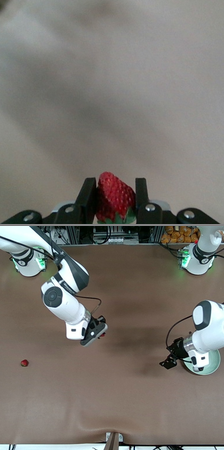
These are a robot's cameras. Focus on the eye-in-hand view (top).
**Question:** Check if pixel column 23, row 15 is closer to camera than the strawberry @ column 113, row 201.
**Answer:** No

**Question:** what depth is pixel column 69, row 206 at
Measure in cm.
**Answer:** Approximately 12.2 cm.

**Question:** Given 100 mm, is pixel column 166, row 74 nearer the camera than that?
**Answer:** No

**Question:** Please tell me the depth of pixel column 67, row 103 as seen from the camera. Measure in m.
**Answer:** I'd say 0.370 m.

